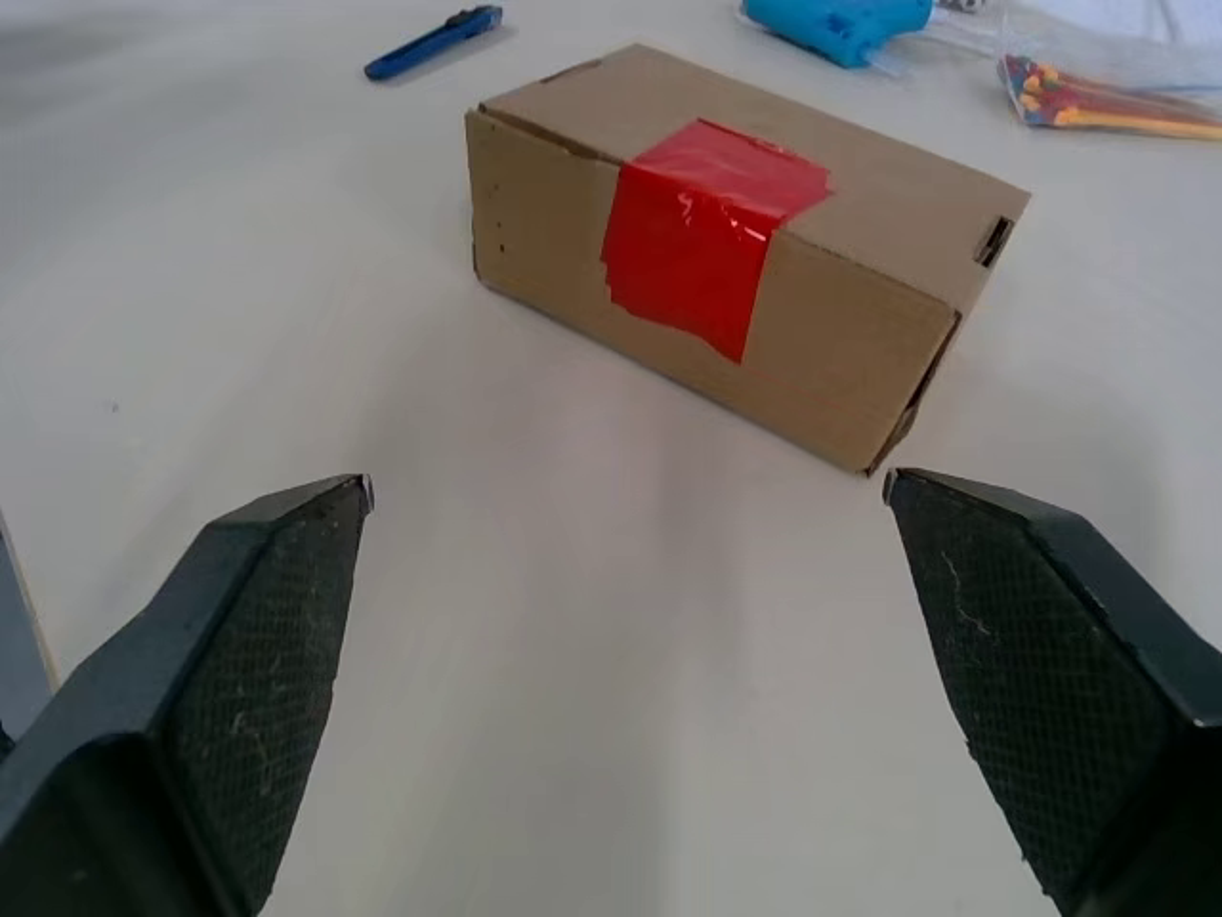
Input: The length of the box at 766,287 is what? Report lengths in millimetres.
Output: 149 millimetres
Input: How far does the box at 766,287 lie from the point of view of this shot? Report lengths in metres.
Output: 0.206 metres
